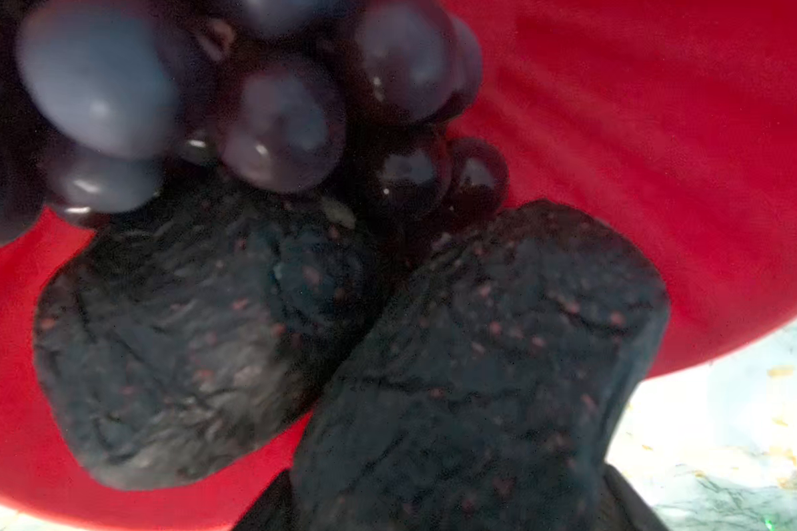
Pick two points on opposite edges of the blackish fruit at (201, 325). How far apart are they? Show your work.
Physical span ≈ 4.5 cm
Endpoints: (104, 228), (295, 419)
Span in pixels = sqrt((295 - 104)^2 + (419 - 228)^2) = 270 px
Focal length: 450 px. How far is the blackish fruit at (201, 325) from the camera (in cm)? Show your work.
Depth = focal length * physical span / span in pixels = 450 * 4.5 / 270 = 7.5 cm
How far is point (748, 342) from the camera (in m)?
0.085
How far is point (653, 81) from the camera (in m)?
0.090
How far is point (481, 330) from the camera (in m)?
0.068
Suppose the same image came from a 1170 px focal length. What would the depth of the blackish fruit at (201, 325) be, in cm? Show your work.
Depth = focal length * physical span / span in pixels = 1170 * 4.5 / 270 = 19.5 cm
